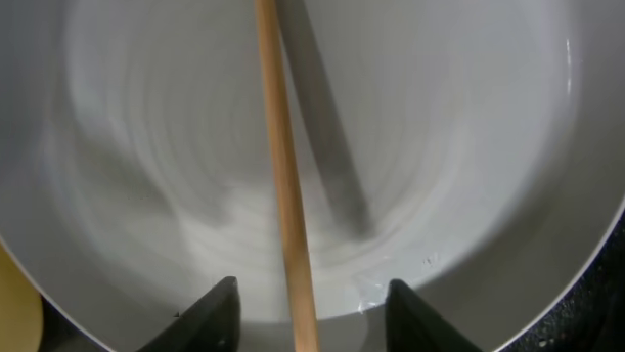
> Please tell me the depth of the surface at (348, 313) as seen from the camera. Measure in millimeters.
121 mm.
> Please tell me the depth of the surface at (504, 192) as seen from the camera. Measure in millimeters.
105 mm.
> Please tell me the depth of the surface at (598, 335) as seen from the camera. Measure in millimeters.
117 mm.
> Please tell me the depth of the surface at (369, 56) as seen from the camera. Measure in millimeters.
99 mm.
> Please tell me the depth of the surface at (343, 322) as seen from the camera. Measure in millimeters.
121 mm.
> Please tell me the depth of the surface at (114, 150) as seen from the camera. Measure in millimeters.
111 mm.
